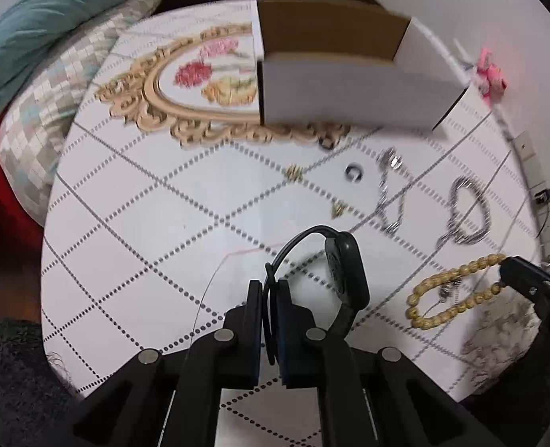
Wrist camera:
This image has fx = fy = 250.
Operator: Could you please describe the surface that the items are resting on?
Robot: They are resting on a white surface with a quilted diamond pattern and floral decoration.
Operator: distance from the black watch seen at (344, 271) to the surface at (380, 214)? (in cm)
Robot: Around 8.0 cm.
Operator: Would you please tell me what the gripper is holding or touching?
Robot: The gripper appears to be holding a curved black band that looks like a watch or bracelet.
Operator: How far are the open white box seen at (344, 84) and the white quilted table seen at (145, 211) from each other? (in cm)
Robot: Around 17.9 cm.
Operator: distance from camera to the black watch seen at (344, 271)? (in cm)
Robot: Around 11.9 cm.
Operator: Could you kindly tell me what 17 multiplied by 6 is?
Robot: It is 102.
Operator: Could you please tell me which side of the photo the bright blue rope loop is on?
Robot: The rope loop is on the right side, but it is yellowish gold rather than bright blue.
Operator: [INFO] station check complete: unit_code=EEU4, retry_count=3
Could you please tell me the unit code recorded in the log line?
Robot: The unit code recorded is EEU4.
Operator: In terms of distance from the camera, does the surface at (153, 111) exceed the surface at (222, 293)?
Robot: Yes.
